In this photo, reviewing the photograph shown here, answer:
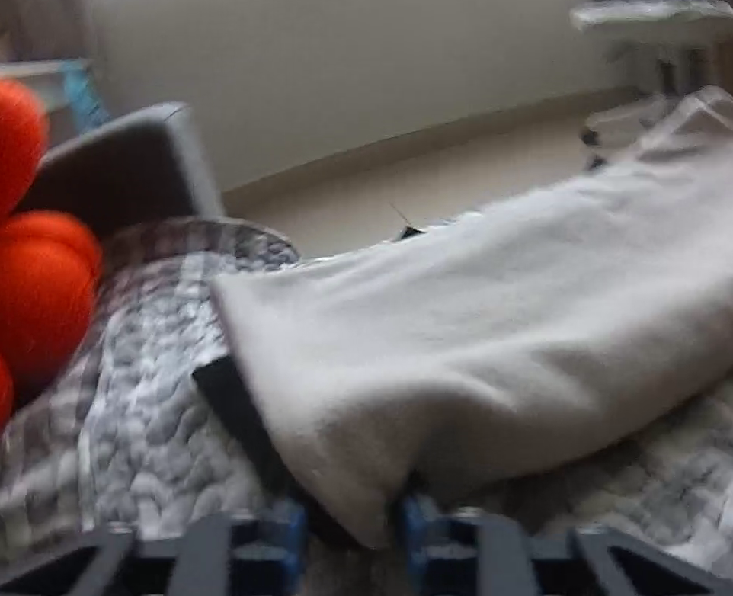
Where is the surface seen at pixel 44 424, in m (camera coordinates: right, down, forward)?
(-0.186, 0.070, 0.287)

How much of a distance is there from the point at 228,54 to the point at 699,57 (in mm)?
1776

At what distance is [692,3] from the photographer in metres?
1.30

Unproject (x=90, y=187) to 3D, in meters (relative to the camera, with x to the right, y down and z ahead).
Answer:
(-0.270, -0.114, 0.509)

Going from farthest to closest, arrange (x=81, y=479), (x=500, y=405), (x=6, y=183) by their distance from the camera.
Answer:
(x=6, y=183)
(x=81, y=479)
(x=500, y=405)

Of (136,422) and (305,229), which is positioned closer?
(136,422)

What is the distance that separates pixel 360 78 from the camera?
1.97m

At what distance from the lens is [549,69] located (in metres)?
2.08

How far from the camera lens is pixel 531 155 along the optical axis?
179.9 cm

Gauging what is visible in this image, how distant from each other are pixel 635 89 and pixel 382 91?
3.547ft

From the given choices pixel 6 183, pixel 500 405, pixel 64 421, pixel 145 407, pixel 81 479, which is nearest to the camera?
pixel 500 405

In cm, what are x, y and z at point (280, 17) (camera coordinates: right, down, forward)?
(-29.2, -99.7, 182.6)

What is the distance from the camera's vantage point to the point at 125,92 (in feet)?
5.89

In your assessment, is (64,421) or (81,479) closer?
(81,479)

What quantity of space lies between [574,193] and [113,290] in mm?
374

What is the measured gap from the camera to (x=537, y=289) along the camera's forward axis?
0.22 metres

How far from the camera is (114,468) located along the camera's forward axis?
218mm

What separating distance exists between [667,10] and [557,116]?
0.89 m

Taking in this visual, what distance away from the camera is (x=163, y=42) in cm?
176.2

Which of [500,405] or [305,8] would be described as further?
[305,8]

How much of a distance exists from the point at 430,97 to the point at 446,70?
125 mm

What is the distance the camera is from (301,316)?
8.24 inches

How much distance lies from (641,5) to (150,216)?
60.03 inches
